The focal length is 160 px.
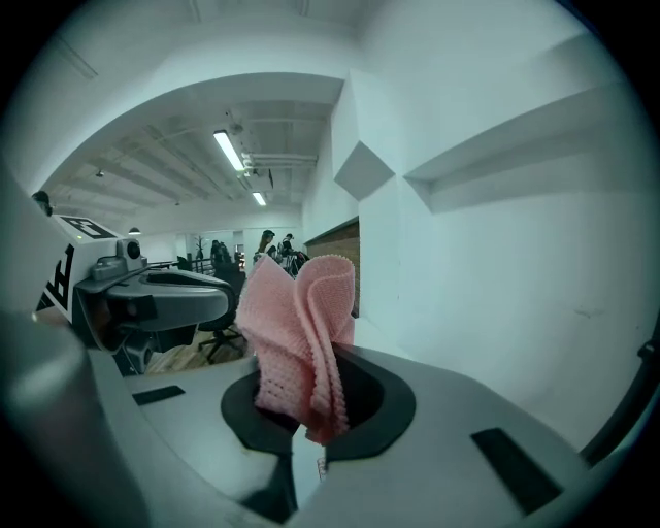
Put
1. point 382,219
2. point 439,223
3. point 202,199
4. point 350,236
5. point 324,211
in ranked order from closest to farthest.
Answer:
point 439,223, point 382,219, point 350,236, point 324,211, point 202,199

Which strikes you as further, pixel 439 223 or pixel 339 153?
pixel 339 153

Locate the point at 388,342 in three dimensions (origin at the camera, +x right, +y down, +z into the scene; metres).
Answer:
(0.263, 0.352, 0.640)

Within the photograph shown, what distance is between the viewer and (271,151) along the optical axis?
2.445 metres

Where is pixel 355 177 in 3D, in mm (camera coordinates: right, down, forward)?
(134, -467, 761)

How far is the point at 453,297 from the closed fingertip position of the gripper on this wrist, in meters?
0.664

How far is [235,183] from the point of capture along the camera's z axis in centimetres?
368.7

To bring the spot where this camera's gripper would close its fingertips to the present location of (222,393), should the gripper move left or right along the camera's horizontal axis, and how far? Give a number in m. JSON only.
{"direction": "left", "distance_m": 0.034}

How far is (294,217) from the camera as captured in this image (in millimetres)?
4762

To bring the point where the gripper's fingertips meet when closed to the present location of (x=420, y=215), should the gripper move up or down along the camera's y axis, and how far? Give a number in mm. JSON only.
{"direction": "up", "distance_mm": 270}

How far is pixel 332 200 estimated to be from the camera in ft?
5.680

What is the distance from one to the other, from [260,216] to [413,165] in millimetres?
4889

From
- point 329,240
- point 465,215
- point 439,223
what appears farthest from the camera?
point 329,240

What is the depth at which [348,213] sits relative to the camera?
1305mm

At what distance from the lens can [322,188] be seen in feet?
7.134

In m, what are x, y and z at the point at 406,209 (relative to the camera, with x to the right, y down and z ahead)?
(0.316, -0.229, 0.585)

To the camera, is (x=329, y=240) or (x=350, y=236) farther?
(x=329, y=240)

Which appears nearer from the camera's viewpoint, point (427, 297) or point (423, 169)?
point (423, 169)

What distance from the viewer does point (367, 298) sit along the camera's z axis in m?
0.902

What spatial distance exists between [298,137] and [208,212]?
391.9 cm

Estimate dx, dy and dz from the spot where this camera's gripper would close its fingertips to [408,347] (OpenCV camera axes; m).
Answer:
(0.354, 0.307, 0.493)

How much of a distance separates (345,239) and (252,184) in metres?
3.077

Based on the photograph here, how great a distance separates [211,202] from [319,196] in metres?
4.047

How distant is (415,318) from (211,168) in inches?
179.17

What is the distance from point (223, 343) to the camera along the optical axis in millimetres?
1602

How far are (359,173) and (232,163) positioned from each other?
9.187 ft

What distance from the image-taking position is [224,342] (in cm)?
161.8
